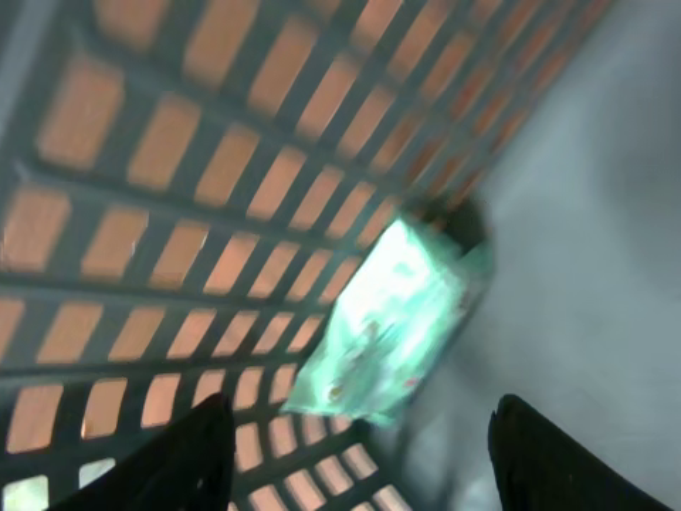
### Camera-wise, the spot at (536, 427) or the spot at (617, 287), which is closer?
Looks like the spot at (536, 427).

### depth of the spot at (624, 345) relative to the spot at (90, 347), how much more
Roughly is fine.
By about 0.06 metres.

### what depth is the spot at (85, 234) at
Roughly is fine.
I'd estimate 0.13 metres.

### Checking: how far is the spot at (522, 111) from my camera right now? Roughly is fine.
Roughly 0.23 metres.

